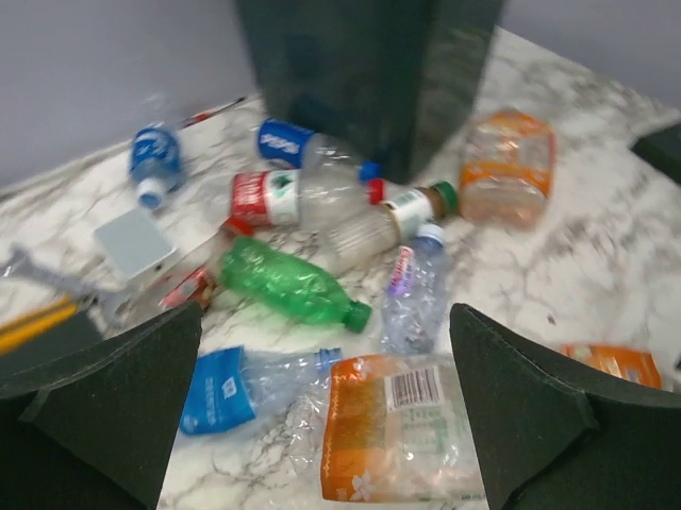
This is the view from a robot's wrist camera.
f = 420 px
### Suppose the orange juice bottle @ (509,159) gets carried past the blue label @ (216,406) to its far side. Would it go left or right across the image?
Left

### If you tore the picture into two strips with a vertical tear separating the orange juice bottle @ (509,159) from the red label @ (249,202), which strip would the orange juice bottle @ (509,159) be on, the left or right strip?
Right

